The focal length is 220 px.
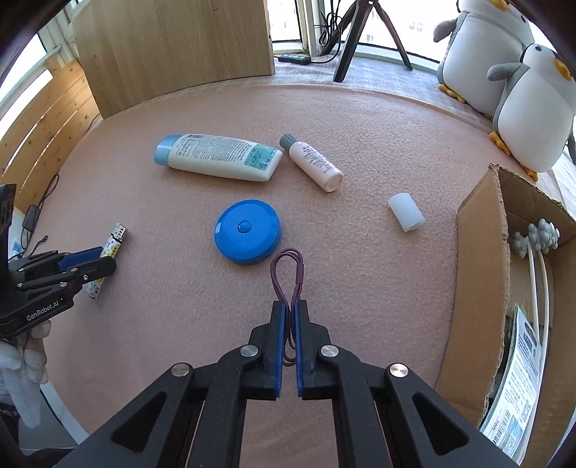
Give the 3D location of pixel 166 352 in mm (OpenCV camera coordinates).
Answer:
(-96, 80, 141)

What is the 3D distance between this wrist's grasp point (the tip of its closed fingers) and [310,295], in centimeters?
2.3

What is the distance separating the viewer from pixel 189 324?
0.487 feet

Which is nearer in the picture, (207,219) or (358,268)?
(358,268)

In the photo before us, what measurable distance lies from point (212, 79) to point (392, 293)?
44.4 cm

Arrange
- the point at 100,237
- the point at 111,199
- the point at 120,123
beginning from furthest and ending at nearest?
1. the point at 120,123
2. the point at 111,199
3. the point at 100,237

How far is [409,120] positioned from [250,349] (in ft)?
0.921

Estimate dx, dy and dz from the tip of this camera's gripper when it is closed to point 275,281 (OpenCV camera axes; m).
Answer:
(-0.010, -0.016, 0.014)

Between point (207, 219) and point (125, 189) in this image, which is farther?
point (125, 189)

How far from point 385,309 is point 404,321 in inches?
0.66

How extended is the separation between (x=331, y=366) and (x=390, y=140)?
0.715 ft

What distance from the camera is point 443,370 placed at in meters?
0.105

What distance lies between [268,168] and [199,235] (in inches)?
3.16

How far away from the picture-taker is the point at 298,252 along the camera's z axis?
15.4cm

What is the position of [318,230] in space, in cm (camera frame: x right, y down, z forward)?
(2.2, -1.4, 16.4)

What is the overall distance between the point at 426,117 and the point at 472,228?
7.29 inches

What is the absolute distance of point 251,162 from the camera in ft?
0.570

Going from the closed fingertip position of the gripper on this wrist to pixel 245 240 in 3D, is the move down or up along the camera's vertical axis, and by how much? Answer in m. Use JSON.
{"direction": "up", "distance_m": 0.043}

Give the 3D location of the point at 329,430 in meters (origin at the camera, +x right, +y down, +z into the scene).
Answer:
(0.026, 0.118, 0.108)

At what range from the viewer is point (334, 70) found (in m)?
0.277

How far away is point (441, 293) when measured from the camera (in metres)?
0.133

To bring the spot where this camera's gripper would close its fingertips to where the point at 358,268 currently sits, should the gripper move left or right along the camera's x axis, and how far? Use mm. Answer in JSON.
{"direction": "right", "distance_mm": 47}

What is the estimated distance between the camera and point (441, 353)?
0.381 feet

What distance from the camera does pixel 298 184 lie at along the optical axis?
18.3cm

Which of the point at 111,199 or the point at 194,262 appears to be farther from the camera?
the point at 111,199

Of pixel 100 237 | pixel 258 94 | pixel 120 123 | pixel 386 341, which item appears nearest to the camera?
pixel 386 341

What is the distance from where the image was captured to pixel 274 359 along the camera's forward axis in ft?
0.245
